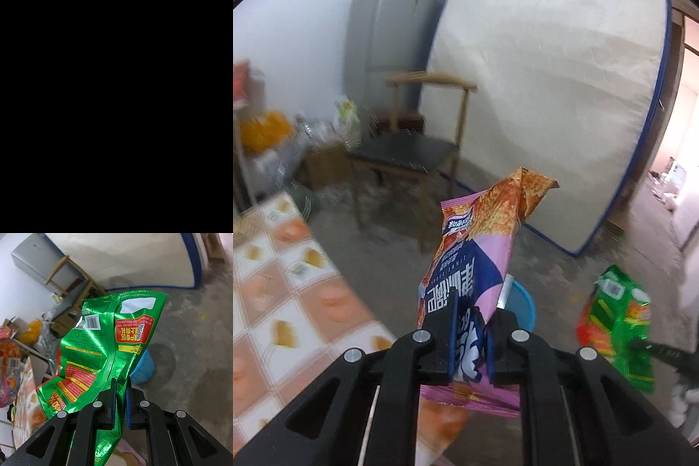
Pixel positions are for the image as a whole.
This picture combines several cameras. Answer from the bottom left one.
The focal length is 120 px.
Prompt: Estimate the true distance between the green bag at (x=107, y=350) and the blue bin at (x=142, y=369).
[A] 39 in [B] 9 in [C] 14 in [D] 24 in
Response: [C]

Prompt: If I'm looking through this camera, how far away is the blue bin at (x=142, y=369)?
[A] 9 in [B] 19 in
Response: [B]

Prompt: How far does the green bag at (x=107, y=350) lie from the point of view of this shot?
[A] 5 in [B] 2 in
Response: [A]

Prompt: What's the distance between point (x=158, y=324) and point (x=134, y=336)?
[A] 25 in [B] 15 in [C] 9 in [D] 40 in
Response: [A]

Prompt: Seen from the camera, which is farther off, point (x=130, y=391) or point (x=158, y=324)?
[A] point (x=158, y=324) [B] point (x=130, y=391)
Response: [A]

Prompt: Is point (x=134, y=336) in excess of 2 in from the lens?
[A] No [B] Yes
Response: [B]

